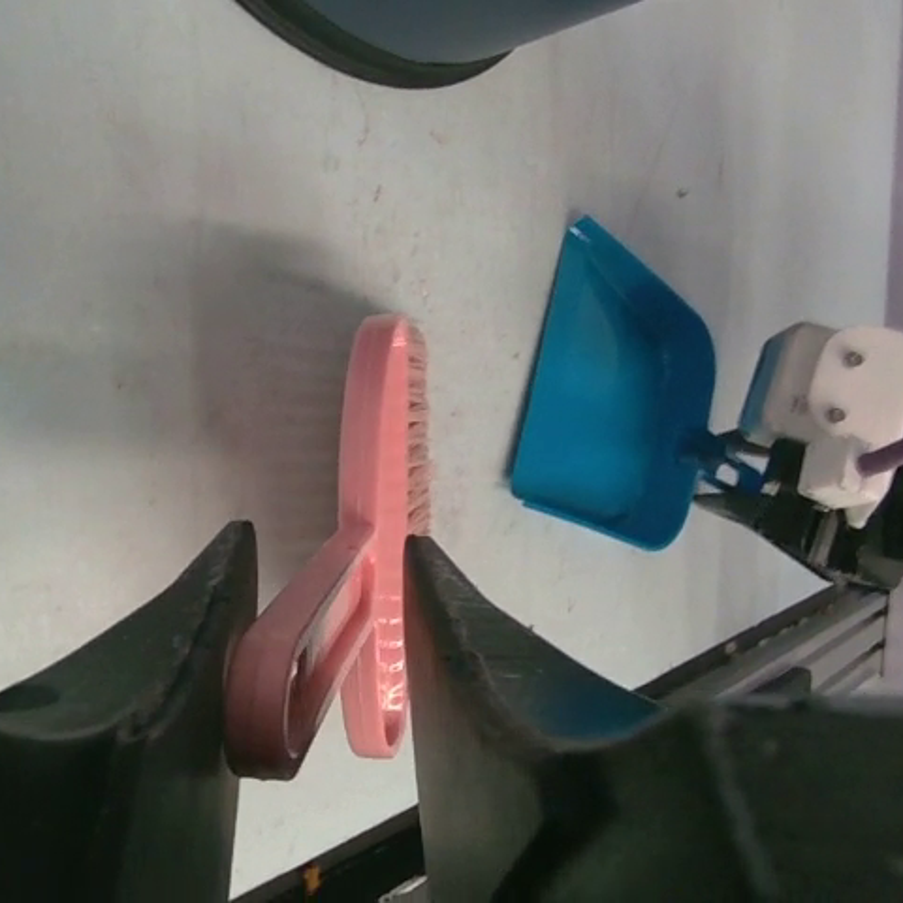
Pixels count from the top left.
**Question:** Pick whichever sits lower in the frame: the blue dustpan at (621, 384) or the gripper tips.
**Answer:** In the frame, the gripper tips appear lower than the blue dustpan at (621, 384).

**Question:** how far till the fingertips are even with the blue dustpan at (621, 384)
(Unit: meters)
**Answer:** Roughly 0.185 meters ahead of the tips.

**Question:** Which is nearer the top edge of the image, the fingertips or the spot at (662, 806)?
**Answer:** The fingertips are closer to the top edge than the spot at (662, 806).

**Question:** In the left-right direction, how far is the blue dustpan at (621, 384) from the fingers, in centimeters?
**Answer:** 13.4 centimeters to the right to line up with the blue dustpan at (621, 384).

